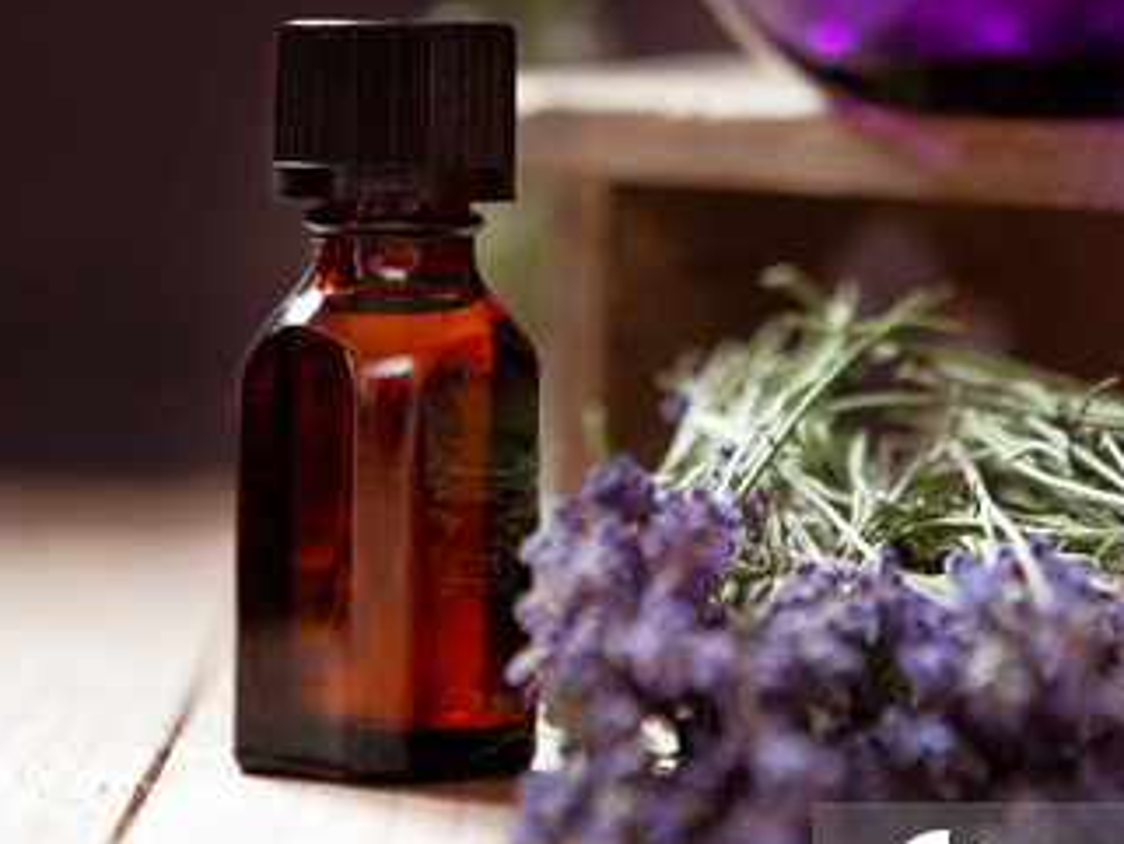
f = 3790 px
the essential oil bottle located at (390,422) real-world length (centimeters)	8
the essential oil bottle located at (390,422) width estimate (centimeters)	3
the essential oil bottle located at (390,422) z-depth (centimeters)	40
